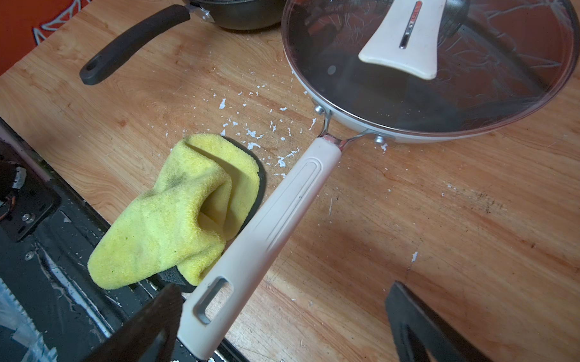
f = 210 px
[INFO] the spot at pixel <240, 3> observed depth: 30.1 centimetres.
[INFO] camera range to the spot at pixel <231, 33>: 40.3 centimetres.
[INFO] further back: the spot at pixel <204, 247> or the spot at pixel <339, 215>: The spot at pixel <339, 215>.
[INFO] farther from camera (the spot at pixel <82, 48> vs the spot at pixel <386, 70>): The spot at pixel <82, 48>.
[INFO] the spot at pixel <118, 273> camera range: 24.3 centimetres.
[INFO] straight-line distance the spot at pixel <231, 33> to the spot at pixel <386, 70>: 36.0 centimetres.
